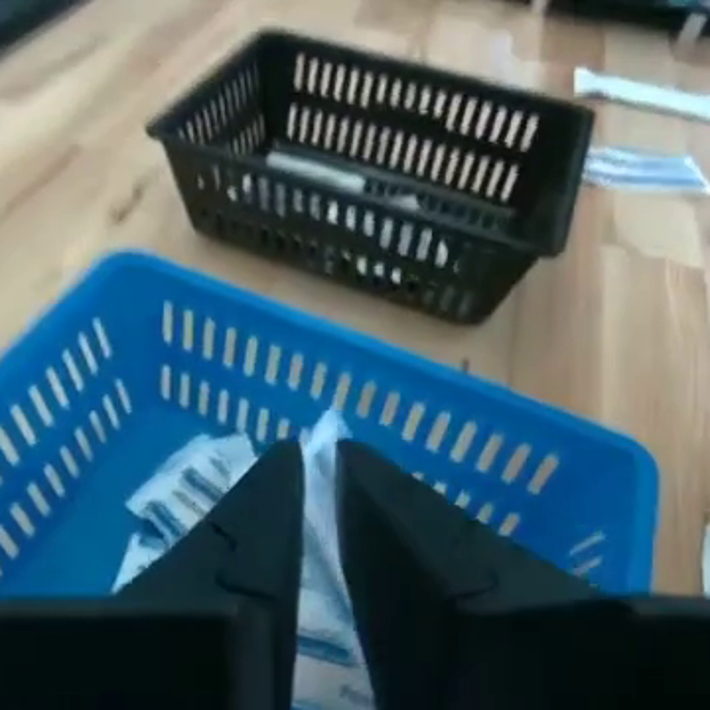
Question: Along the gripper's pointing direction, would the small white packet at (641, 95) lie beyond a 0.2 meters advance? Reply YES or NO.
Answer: YES.

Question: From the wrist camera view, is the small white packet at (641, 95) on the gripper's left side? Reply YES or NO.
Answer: NO.

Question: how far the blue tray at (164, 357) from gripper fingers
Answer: Estimated at 0.103 meters.

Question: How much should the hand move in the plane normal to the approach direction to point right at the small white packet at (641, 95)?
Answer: Move 0.224 meters to the right and 0.076 meters up.

